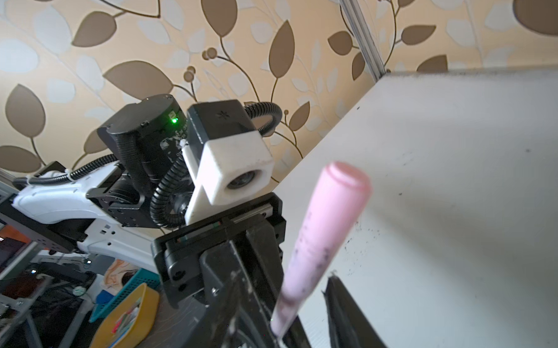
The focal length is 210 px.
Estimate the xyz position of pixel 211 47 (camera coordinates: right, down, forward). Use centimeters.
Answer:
(-18.9, -33.8, 59.0)

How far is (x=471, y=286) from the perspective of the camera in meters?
0.272

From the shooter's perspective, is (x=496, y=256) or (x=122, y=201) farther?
(x=496, y=256)

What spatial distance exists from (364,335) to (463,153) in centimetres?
45.7

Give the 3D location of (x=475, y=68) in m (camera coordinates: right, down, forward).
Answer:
(0.486, -0.246, 0.504)

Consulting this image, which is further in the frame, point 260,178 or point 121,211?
point 121,211

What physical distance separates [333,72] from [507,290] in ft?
2.240

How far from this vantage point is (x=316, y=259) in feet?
0.221

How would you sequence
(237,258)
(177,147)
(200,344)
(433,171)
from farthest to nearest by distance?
1. (433,171)
2. (177,147)
3. (237,258)
4. (200,344)

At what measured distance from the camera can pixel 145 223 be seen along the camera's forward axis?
9.01 inches

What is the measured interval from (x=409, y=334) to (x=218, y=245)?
30.2 centimetres

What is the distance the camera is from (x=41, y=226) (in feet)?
1.048

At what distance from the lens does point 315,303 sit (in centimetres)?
39.1

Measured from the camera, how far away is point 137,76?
559 millimetres

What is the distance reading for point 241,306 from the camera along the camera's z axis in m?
0.124

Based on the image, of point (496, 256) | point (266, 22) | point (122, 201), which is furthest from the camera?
point (266, 22)

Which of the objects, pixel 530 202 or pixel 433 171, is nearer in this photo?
pixel 530 202

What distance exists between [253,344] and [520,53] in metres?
0.676

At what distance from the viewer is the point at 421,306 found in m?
0.292

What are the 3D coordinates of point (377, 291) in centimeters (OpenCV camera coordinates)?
(15.9, 17.8, 33.8)

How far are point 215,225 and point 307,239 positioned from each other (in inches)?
4.29

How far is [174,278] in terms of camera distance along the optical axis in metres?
0.139

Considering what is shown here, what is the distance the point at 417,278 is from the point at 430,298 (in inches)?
1.08
